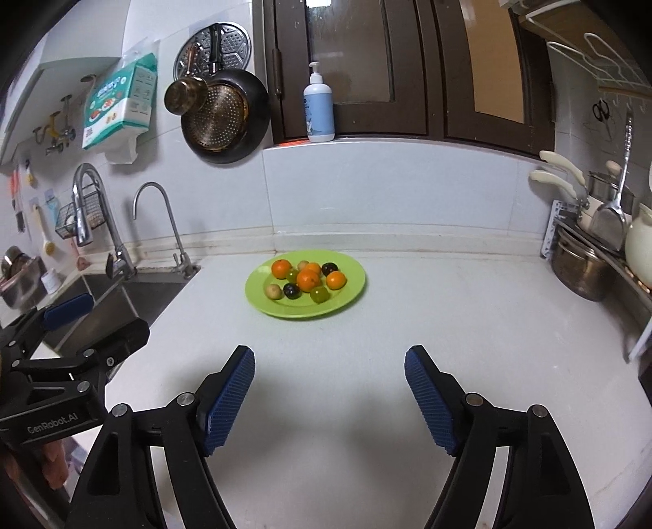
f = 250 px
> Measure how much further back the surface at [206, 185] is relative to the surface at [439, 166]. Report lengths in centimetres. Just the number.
7.8
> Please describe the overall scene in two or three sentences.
The photo shows a kitchen with a white countertop, on which a green plate holds small round items in orange, green and black. A metal sink with curved faucets is on the left, while pots and utensils are kept on a rack on the right. Black gripper jaws with blue pads extend into the view from the bottom.
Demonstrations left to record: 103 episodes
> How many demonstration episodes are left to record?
There are 103 episodes left to record.
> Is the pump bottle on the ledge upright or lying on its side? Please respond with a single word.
Upright
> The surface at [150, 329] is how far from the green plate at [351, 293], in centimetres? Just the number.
37.9
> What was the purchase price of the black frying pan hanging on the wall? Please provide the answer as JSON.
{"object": "black frying pan", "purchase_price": null, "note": "The price cannot be determined from the photo."}
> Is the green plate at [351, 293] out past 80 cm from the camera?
No
